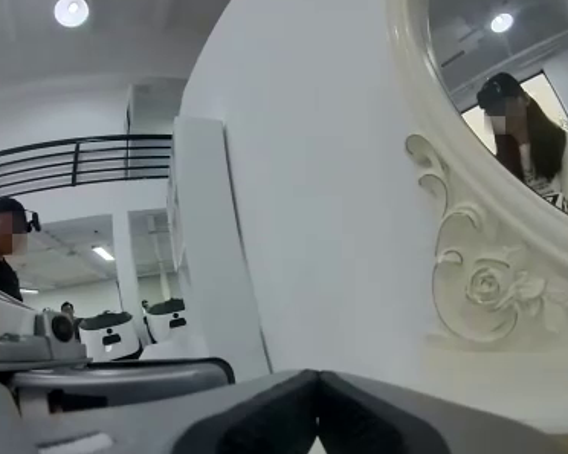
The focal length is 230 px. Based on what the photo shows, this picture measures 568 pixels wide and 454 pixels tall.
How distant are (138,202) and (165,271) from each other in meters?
1.44

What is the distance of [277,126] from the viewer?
73.2cm

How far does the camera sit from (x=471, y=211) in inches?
9.03

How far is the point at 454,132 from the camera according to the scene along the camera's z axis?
23.7cm

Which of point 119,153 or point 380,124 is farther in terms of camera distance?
point 119,153

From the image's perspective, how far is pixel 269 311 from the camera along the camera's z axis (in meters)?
0.87

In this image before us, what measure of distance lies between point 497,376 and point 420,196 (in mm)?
296

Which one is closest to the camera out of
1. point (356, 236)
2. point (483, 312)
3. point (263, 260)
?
point (483, 312)

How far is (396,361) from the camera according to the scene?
366 mm

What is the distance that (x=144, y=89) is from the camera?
3.94 m

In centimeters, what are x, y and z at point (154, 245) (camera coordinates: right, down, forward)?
(-228.2, 27.8, 389.5)

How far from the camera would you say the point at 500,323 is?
192 mm

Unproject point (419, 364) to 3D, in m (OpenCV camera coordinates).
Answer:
(0.237, 0.244, 0.321)

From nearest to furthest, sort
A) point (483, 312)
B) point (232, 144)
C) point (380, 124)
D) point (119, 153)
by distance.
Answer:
point (483, 312), point (380, 124), point (232, 144), point (119, 153)

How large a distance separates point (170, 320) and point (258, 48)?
2215 mm

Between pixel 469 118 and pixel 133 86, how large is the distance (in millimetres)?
5500

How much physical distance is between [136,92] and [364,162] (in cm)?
516.9

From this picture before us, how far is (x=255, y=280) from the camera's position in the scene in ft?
3.15

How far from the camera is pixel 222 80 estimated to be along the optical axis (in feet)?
4.26

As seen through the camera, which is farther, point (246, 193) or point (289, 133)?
point (246, 193)

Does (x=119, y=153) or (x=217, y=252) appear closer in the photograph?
(x=217, y=252)

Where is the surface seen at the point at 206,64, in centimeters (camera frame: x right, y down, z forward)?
(-65.3, -131.6, 170.7)

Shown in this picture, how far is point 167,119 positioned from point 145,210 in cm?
203.9
